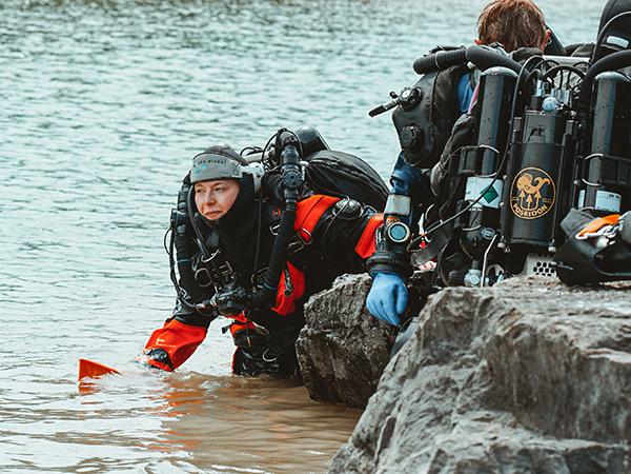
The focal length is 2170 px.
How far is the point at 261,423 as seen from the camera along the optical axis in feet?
29.2

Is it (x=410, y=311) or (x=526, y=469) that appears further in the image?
(x=410, y=311)

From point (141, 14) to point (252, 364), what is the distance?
162 ft

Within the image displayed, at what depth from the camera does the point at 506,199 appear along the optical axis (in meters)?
7.13

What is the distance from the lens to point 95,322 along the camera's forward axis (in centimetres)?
1353

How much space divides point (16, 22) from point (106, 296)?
38.4 metres

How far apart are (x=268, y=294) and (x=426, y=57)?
2.00m

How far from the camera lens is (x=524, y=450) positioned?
186 inches

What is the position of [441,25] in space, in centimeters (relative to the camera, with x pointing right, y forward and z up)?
(339, 5861, 570)

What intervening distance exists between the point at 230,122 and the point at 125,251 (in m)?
12.8

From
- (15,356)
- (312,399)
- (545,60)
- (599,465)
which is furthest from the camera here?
(15,356)

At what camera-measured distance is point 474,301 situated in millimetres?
5345

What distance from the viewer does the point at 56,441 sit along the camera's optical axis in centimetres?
824

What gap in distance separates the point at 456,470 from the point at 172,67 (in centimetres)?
3617

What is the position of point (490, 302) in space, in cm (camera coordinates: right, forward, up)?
(43, 529, -16)

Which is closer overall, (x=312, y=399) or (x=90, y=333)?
(x=312, y=399)

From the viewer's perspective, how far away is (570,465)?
4.66 metres

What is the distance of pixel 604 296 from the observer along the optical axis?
5473 millimetres

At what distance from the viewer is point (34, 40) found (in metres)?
46.3

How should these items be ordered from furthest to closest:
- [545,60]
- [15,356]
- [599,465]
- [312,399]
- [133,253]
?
1. [133,253]
2. [15,356]
3. [312,399]
4. [545,60]
5. [599,465]

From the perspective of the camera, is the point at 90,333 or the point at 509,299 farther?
the point at 90,333

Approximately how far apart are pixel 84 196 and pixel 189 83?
16146 mm

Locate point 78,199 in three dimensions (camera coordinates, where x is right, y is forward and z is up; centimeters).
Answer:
(-228, 2088, 36)
